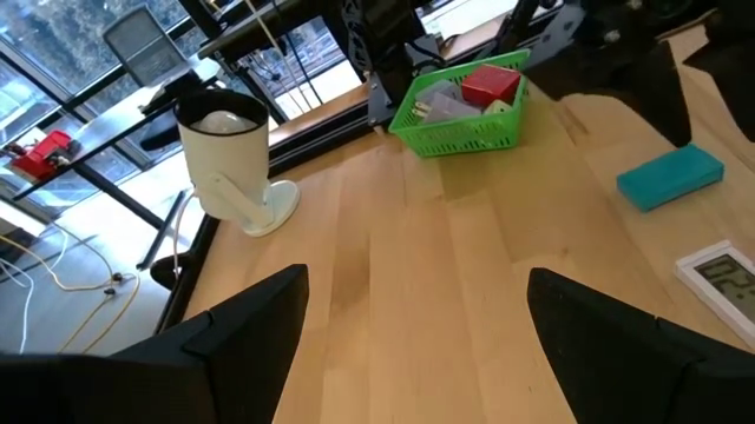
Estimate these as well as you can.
<question>Suppose I mirror this picture across its vertical axis. Would the red block near <491, 84> then appear on the left or right?</question>
<answer>left</answer>
<question>Reading this photo right to left, which comes first, the red block near <491, 84> or the blue block near <685, 170>?</question>
<answer>the blue block</answer>
<question>After the wrist spins the camera 360 degrees about its viewing axis, where does the blue block near <685, 170> appear, right or left?</question>
<answer>right</answer>
